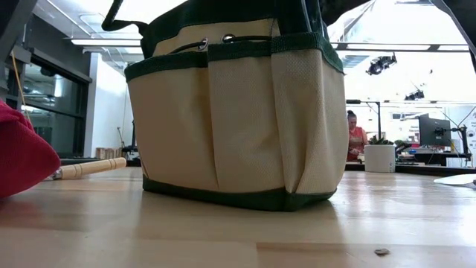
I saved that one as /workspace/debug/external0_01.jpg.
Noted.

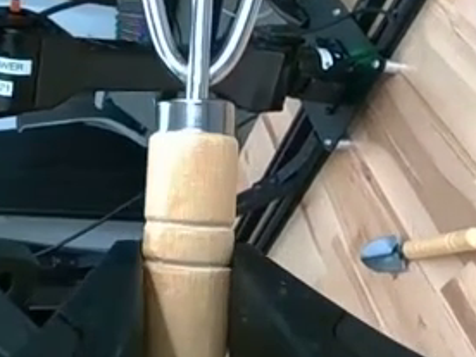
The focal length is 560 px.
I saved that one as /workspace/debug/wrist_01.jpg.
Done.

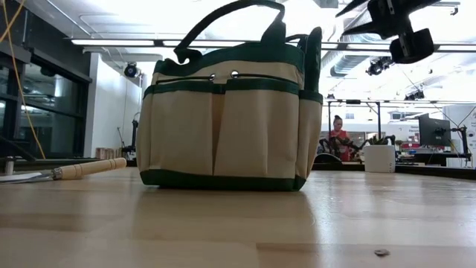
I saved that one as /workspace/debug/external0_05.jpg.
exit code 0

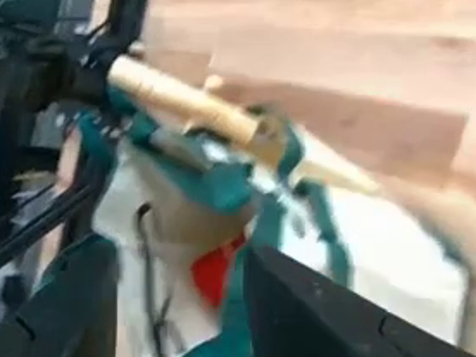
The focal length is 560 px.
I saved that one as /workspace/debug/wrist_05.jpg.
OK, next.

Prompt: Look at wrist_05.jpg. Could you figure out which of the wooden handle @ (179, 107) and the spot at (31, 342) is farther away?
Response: the wooden handle @ (179, 107)

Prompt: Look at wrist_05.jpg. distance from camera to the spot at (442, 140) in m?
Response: 0.349m

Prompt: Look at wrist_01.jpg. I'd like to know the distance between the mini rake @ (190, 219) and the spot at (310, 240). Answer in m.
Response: 0.643m

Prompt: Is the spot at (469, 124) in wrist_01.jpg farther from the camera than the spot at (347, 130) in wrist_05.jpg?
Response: yes

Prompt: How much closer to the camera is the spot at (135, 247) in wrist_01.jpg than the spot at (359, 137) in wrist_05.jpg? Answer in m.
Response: 0.297m

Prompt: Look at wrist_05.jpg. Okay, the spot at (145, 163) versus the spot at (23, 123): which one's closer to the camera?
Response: the spot at (145, 163)

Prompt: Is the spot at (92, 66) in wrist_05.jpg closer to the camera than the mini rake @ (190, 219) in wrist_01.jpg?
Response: no

